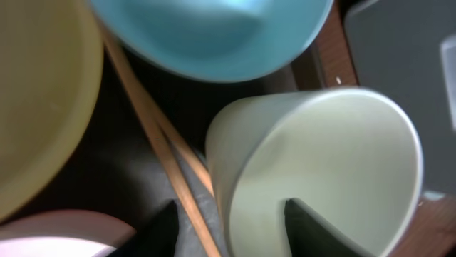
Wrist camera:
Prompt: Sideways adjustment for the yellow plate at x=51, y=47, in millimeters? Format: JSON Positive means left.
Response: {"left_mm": 90}

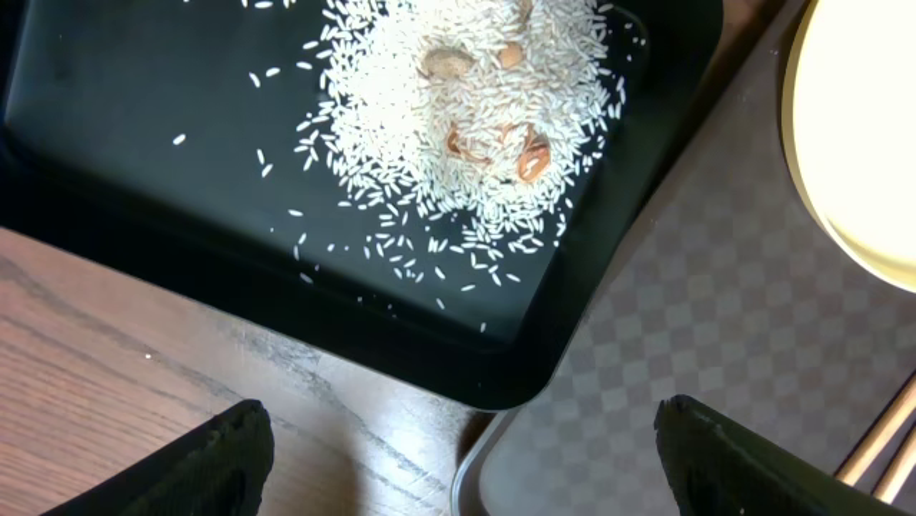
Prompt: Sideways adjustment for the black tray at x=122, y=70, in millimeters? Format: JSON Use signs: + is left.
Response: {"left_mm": 144}

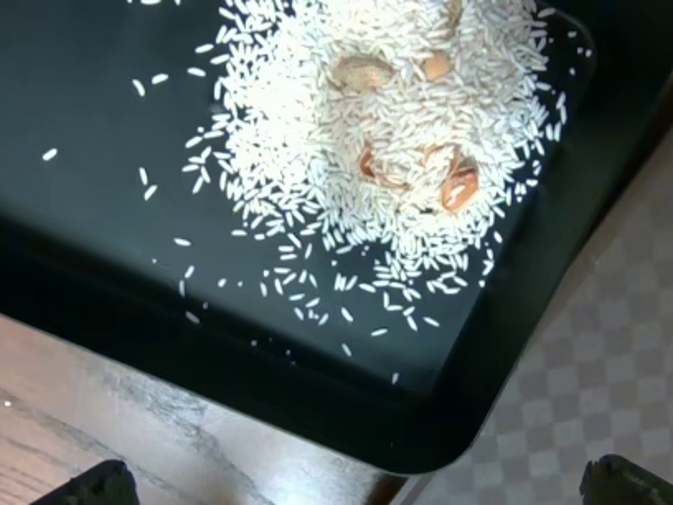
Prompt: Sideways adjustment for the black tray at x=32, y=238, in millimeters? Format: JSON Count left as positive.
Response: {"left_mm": 127}

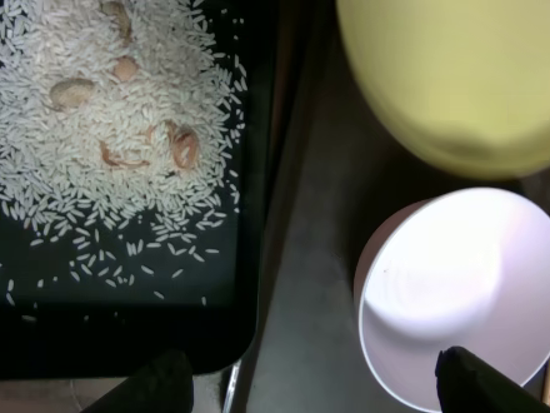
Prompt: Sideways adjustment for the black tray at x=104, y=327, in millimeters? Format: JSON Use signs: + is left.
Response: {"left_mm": 107}

